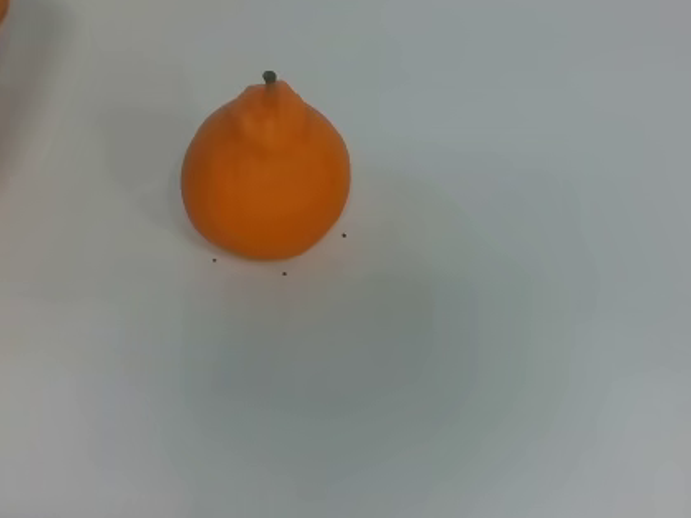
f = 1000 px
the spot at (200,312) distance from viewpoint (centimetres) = 47.8
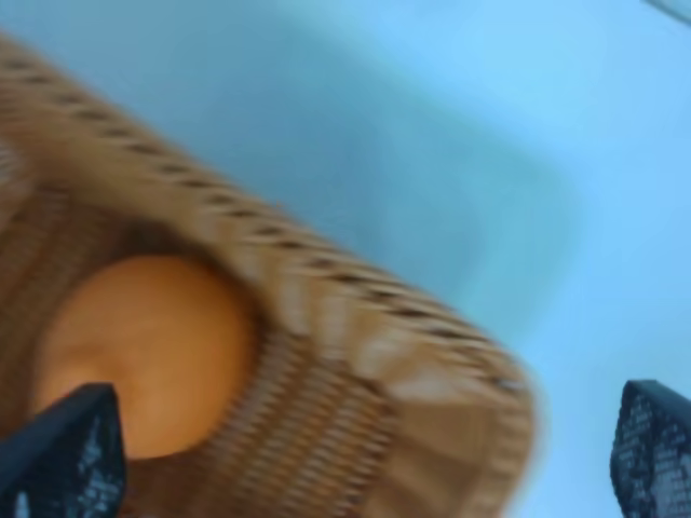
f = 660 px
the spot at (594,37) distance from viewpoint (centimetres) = 32.4
